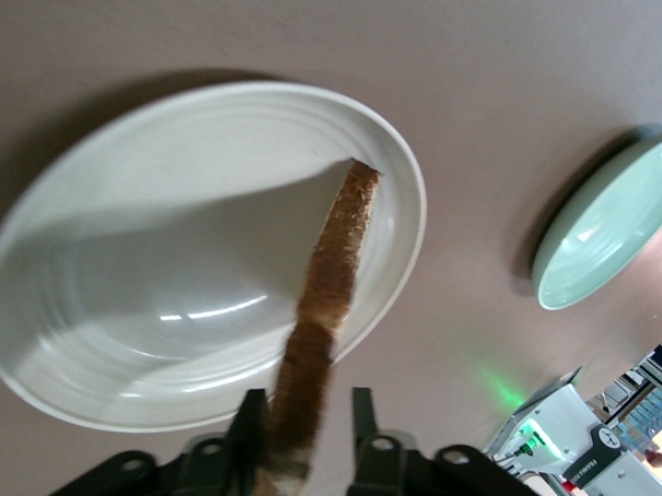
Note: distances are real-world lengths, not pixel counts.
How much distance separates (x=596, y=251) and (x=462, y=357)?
0.183 meters

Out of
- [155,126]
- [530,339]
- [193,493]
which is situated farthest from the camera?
[530,339]

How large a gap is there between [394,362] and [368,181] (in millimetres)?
233

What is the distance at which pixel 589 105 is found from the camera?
291 mm

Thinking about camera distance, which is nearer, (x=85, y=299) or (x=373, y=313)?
(x=85, y=299)

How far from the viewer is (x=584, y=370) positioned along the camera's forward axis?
2.927ft

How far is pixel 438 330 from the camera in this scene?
39.2 cm

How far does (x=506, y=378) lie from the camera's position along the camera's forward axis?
2.013 ft

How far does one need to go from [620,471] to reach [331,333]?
80.9cm

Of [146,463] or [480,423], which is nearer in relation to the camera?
[146,463]

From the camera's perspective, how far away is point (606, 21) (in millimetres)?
246

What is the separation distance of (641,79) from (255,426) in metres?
0.351

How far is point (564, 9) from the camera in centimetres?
22.5

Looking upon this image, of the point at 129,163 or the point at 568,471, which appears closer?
the point at 129,163

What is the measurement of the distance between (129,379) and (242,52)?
0.536ft

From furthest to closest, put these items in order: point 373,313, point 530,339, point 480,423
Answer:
point 480,423 > point 530,339 > point 373,313

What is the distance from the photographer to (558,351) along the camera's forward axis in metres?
0.673

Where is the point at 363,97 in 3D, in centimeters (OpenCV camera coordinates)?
(1.5, -7.0, 19.7)

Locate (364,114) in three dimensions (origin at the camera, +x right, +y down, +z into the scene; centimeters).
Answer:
(1.4, -5.5, 17.3)

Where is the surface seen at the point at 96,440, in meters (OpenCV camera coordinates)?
(-0.139, 0.114, 0.250)

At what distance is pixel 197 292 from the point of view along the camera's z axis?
7.97 inches

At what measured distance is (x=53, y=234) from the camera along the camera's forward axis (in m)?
0.152

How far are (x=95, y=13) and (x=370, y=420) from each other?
15.2 centimetres
